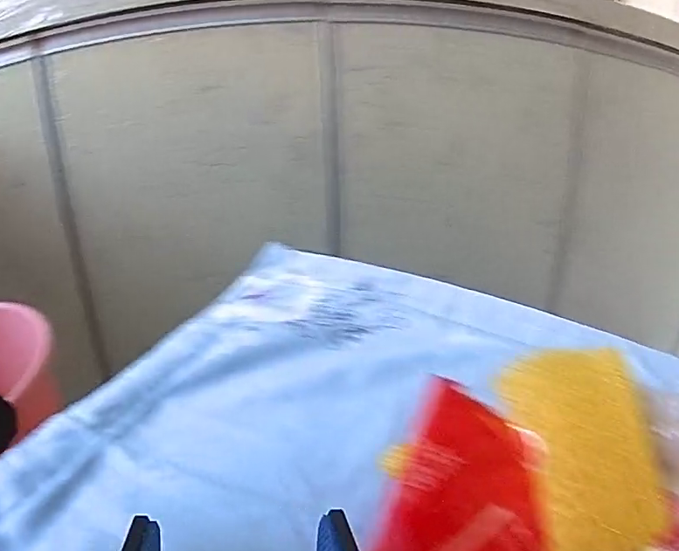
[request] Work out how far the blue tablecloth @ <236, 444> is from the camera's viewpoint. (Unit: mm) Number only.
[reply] 269
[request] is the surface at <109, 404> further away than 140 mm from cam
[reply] Yep.
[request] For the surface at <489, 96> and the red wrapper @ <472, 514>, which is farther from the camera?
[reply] surface at <489, 96>
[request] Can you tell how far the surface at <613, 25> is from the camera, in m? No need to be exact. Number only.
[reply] 0.70
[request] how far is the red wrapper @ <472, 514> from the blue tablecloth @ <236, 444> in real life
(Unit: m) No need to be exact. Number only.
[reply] 0.15
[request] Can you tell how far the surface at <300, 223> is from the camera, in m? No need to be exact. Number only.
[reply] 0.80
